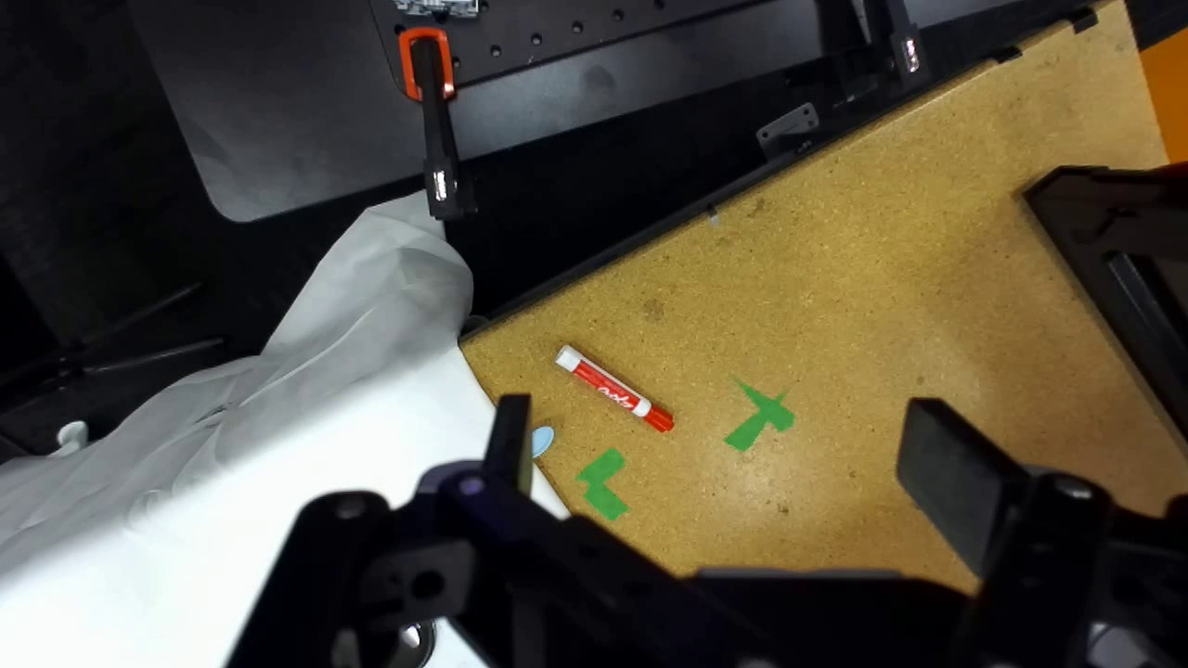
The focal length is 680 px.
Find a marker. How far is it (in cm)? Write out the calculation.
Position in the image: (613, 389)
Edges: (559, 352), (672, 426)
Span in pixels = sqrt((672 - 559)^2 + (426 - 352)^2) = 135 px
Actual span: about 11.8 cm
Depth = focal length * actual span / span in pixels = 680 * 11.8 / 135 = 59.4 cm
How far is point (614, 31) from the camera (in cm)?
40.6
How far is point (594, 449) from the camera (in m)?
0.611
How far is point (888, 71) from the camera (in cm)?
43.0
